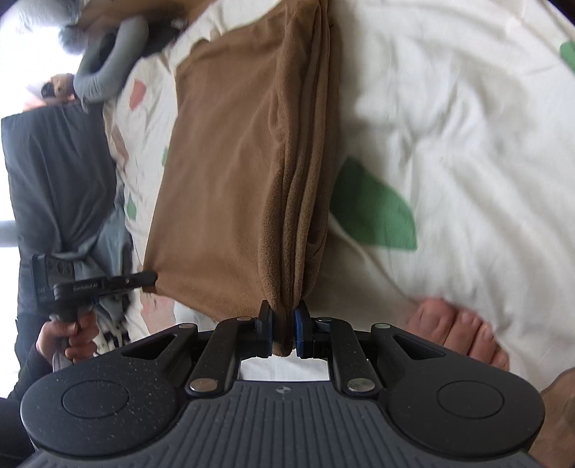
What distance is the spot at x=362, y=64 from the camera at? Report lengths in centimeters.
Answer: 16.5 cm
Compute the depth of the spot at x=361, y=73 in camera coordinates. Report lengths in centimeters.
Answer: 16.6 cm
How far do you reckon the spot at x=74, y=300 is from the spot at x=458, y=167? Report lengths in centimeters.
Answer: 34.7 cm
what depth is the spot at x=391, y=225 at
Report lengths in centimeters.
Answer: 15.9 cm
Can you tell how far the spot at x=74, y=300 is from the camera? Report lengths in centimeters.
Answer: 21.0 cm
